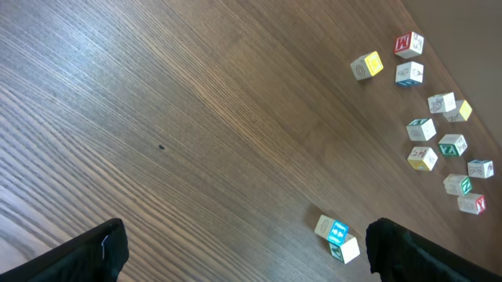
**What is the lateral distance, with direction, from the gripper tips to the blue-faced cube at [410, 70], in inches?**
right by 10.3 in

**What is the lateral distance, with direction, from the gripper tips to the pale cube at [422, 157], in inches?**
right by 11.4 in

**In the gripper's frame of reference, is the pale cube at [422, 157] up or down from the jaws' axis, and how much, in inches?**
down by 5.6 in

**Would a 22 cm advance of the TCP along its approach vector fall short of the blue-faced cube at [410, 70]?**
yes

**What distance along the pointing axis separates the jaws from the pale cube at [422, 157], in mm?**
303 mm

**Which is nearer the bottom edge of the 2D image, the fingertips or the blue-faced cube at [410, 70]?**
the fingertips

